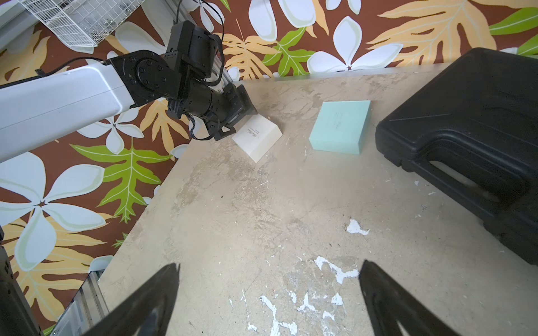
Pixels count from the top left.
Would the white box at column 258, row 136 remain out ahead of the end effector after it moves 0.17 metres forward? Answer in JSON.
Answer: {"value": true}
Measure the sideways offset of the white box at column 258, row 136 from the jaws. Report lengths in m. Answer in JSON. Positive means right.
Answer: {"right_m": -0.026}
